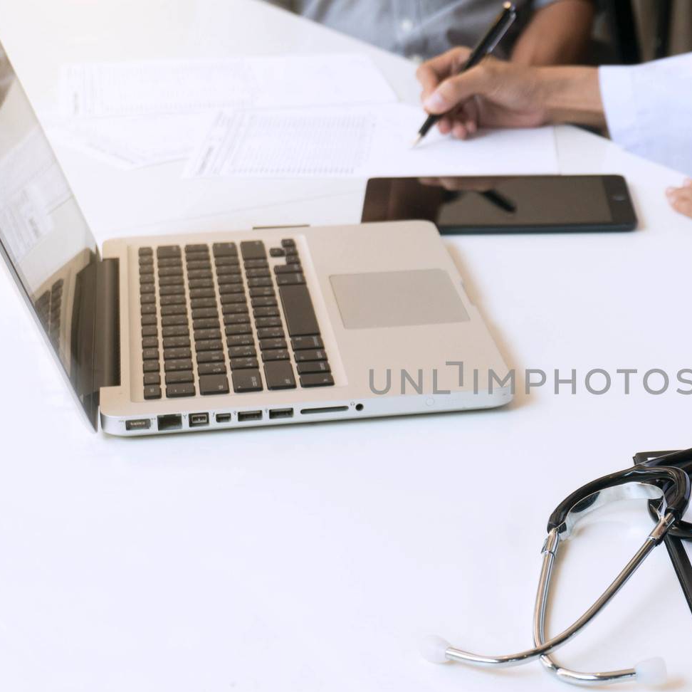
At full length, the black tablet measures close to 18.9 cm.
By my estimate, the laptop keyboard at x=228, y=322 is 87.4 cm from the camera.
A ruler laid along the white paper at x=359, y=146 would read about 27.7 cm.
